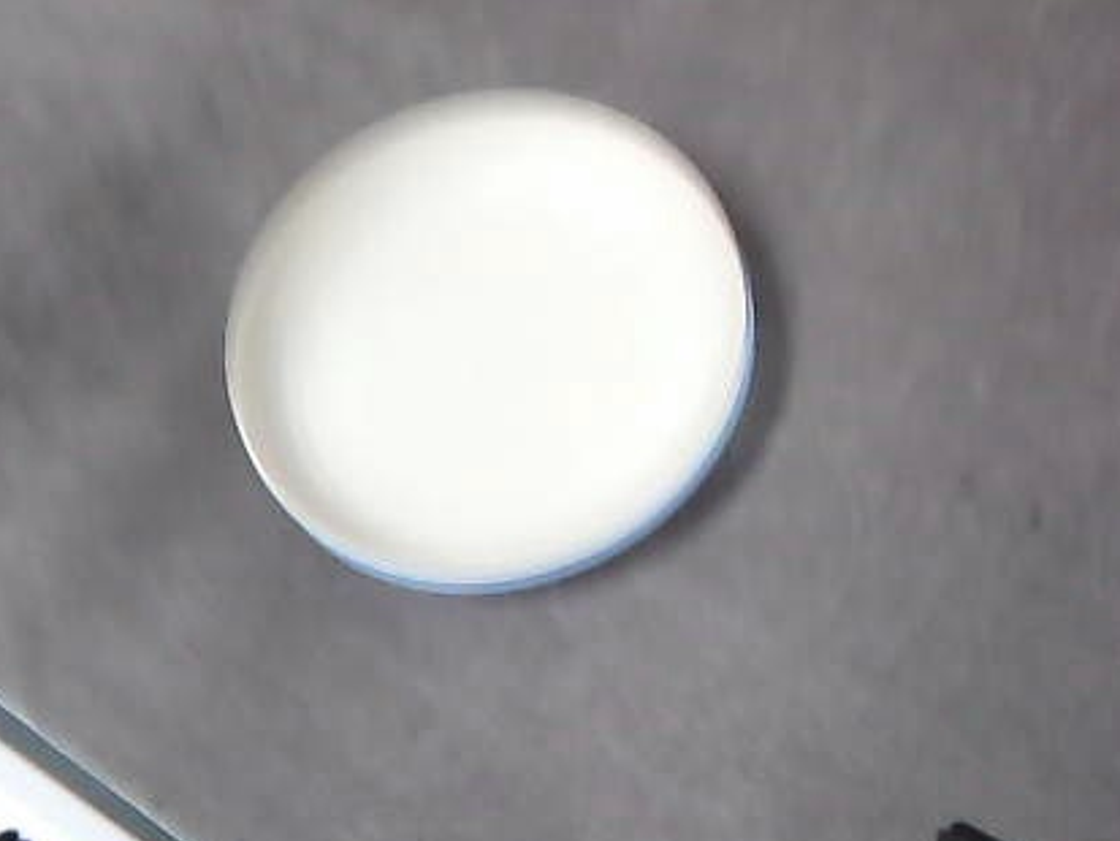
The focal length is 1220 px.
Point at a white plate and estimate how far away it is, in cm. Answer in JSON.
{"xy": [489, 332], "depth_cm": 49.5}
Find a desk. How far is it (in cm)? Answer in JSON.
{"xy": [1002, 603], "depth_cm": 41.1}
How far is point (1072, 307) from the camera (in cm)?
44.7
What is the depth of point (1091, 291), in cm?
44.8
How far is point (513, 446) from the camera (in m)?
0.471
